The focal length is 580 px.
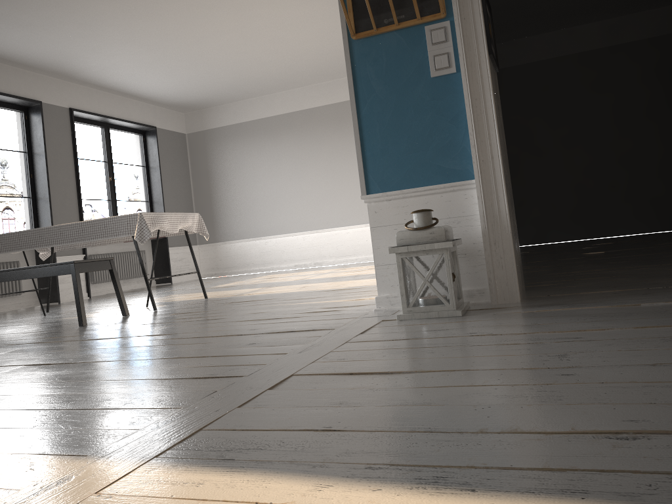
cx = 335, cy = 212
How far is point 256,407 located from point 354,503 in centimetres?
61

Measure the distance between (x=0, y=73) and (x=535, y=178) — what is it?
7170mm

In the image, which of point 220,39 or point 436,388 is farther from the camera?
point 220,39

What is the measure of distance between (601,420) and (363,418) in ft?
1.51

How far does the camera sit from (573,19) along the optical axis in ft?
25.9

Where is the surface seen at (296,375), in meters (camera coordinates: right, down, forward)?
(-0.12, 0.48, 1.72)

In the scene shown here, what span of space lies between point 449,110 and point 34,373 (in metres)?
2.15

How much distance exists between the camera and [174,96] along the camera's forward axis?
9380mm

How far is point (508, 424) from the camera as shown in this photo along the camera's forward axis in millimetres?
1092

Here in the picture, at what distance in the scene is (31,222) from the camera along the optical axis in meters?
7.46

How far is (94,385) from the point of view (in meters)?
1.91

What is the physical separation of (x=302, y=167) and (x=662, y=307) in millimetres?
7827

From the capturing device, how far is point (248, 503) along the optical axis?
0.88m

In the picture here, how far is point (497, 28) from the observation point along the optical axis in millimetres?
7899

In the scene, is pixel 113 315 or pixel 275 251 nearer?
pixel 113 315

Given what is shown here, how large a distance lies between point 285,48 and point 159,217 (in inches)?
149

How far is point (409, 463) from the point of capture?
0.96 meters

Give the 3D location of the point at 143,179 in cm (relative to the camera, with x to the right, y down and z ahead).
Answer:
(-320, -55, 966)

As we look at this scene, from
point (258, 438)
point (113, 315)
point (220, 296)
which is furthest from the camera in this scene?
point (220, 296)

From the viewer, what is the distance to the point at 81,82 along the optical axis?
8122 millimetres

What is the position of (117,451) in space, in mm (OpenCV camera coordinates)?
(-452, 493, 1199)

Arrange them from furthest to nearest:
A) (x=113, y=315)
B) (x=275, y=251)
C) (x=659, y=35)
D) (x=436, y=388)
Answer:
(x=275, y=251) > (x=659, y=35) > (x=113, y=315) > (x=436, y=388)

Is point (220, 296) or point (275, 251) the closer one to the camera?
point (220, 296)
